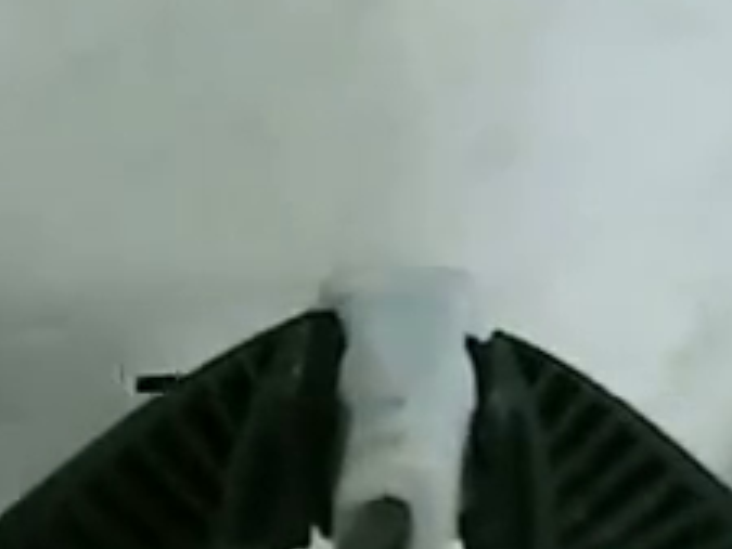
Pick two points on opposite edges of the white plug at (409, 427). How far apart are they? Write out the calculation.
True size ≈ 1.1 cm
Endpoints: (341, 429), (468, 427)
Size in pixels = sqrt((468 - 341)^2 + (429 - 427)^2) = 127 px
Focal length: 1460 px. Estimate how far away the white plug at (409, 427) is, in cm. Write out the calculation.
Depth = focal length * true size / size in pixels = 1460 * 1.1 / 127 = 12.6 cm
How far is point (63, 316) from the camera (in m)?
0.182
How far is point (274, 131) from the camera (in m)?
0.190
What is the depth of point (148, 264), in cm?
18.4
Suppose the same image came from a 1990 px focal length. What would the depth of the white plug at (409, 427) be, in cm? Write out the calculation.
Depth = focal length * true size / size in pixels = 1990 * 1.1 / 127 = 17.2 cm
